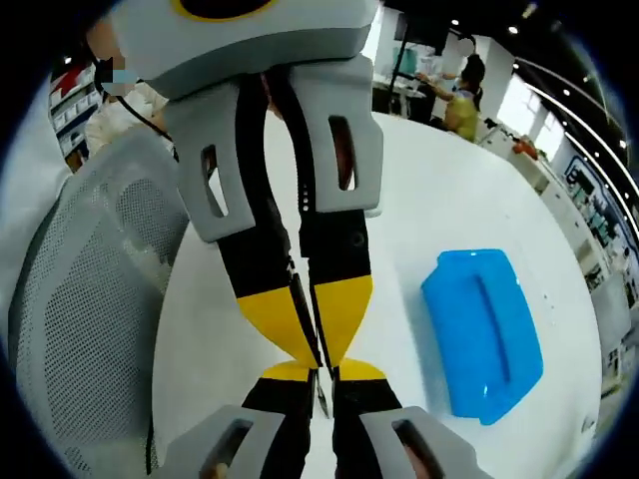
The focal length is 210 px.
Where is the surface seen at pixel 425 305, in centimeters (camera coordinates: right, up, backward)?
(10.9, -5.4, -19.9)

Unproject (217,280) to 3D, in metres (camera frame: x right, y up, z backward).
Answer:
(-0.105, -0.026, -0.190)

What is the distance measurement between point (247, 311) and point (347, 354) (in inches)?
4.93

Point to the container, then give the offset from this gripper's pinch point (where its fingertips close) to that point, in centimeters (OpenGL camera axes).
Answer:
(484, 330), offset (18.6, -2.8, -5.6)

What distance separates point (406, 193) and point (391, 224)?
3.41 inches

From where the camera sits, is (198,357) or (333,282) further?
(198,357)

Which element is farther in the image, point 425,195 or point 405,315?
point 425,195

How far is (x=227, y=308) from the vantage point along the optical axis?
0.578 feet

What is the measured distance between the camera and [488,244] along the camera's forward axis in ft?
0.88

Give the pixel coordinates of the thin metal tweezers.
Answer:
(321, 400)

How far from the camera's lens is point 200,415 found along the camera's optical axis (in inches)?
4.54

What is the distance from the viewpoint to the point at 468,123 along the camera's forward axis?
1.23m

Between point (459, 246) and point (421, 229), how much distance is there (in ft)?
0.21

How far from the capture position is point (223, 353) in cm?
15.2

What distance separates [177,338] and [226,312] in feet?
0.19

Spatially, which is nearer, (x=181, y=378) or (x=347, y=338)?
(x=347, y=338)

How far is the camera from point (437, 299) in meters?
0.18

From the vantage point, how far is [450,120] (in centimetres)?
132.0

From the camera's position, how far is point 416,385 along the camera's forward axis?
15.1cm
